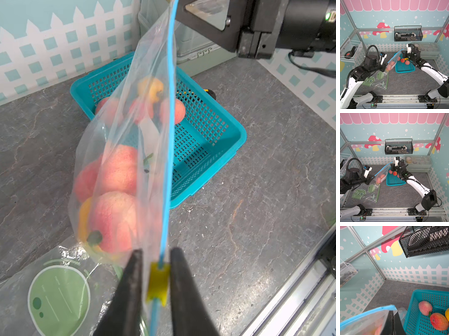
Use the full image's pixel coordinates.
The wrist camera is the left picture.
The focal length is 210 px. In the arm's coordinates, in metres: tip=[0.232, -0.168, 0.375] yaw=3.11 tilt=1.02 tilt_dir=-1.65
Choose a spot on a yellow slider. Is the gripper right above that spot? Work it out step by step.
Yellow slider: pixel (157, 282)
Where the gripper would land: (154, 262)
Error right in the picture ≈ 0.000 m
Error up in the picture ≈ -0.007 m
Picture right, in the arm's axes = (cos(yaw), sin(yaw)) = (cos(3.11), sin(3.11)) = (-1.000, 0.032)
Picture up, in the arm's axes = (-sin(yaw), cos(yaw)) = (-0.032, -1.000)
Move = error right × picture right + error up × picture up = 0.000 × (-1.000, 0.032) + (-0.007) × (-0.032, -1.000) = (0.000, 0.007) m
New position = tip + move = (0.232, -0.168) + (0.000, 0.007) = (0.232, -0.161) m
Distance to move = √(0.000² + 0.007²) = 0.007 m
Lined up (within 0.02 m)? 0.007 < 0.02, so yes
